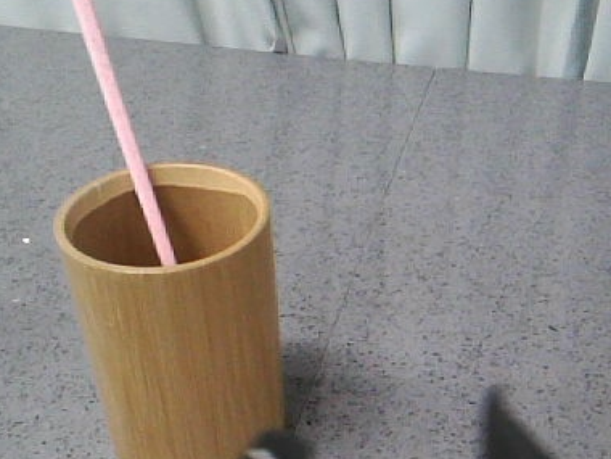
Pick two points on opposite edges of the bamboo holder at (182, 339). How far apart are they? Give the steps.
Actual span ≈ 7.7 cm
Opposite edges: (89, 356), (277, 303)
Span in the image = sqrt((277 - 89)^2 + (356 - 303)^2) = 195 px
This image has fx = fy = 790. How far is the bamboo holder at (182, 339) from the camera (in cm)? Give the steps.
Distance from the camera = focal length * actual span / span in the image = 790 * 7.7 / 195 = 31.2 cm
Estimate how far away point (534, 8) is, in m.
0.72
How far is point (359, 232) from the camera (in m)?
0.54
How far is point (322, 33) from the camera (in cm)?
76.5
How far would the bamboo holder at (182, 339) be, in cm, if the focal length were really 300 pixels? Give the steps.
Distance from the camera = focal length * actual span / span in the image = 300 * 7.7 / 195 = 11.8 cm
